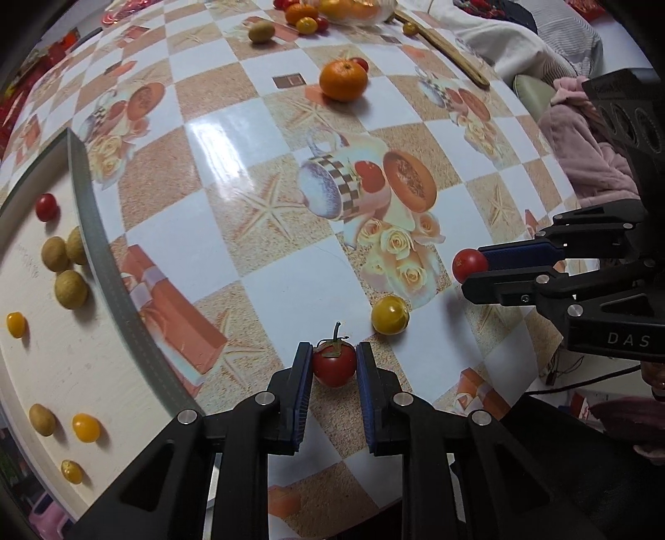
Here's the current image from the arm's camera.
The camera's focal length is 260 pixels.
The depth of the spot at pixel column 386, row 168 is 17 centimetres.
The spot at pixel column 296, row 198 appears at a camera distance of 16 centimetres.
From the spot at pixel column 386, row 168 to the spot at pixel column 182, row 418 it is 19 centimetres.
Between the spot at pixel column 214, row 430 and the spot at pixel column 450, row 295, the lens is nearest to the spot at pixel column 214, row 430.
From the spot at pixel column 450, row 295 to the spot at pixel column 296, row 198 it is 13 centimetres.
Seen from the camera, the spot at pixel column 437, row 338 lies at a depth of 17 centimetres.
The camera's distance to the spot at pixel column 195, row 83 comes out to 15 centimetres.
